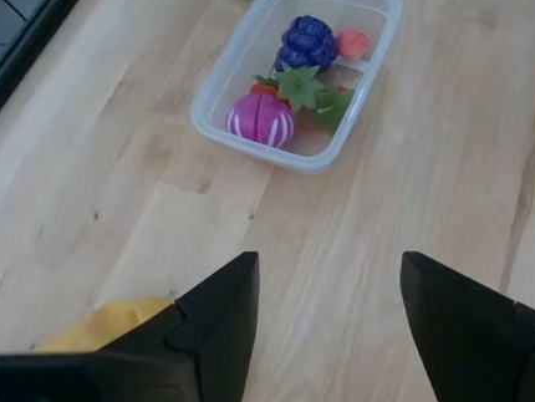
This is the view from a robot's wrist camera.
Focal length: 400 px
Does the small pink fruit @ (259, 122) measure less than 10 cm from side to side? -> Yes
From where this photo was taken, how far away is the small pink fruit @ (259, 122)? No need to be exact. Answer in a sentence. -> Along the camera's viewing axis, the small pink fruit @ (259, 122) is 30 cm out.
